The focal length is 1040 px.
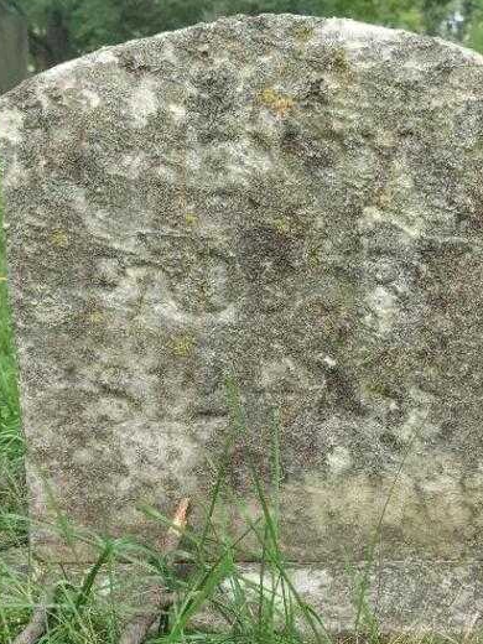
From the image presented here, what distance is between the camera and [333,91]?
2.07m

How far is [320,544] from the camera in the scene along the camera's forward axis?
88.0 inches

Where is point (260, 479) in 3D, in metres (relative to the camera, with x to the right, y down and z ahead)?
(0.04, 0.34, 2.22)

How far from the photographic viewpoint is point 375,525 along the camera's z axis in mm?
2202

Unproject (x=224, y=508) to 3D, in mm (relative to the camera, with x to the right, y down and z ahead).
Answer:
(-36, 404, 2233)

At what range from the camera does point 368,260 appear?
2.11 m

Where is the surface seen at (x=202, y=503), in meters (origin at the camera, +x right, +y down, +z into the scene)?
(-0.08, 0.39, 2.23)

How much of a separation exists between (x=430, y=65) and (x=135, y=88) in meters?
0.58

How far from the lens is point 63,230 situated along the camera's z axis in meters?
2.13

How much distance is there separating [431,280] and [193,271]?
48cm

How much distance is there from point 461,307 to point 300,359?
35 cm

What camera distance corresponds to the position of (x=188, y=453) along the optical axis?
2.21 m

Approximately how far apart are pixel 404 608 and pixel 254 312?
2.25 ft

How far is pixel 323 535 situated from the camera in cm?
223

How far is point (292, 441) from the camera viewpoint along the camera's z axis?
219cm

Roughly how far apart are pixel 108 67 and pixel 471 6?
106 ft

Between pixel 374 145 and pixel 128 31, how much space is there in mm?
15513

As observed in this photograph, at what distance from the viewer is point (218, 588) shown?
2.06m
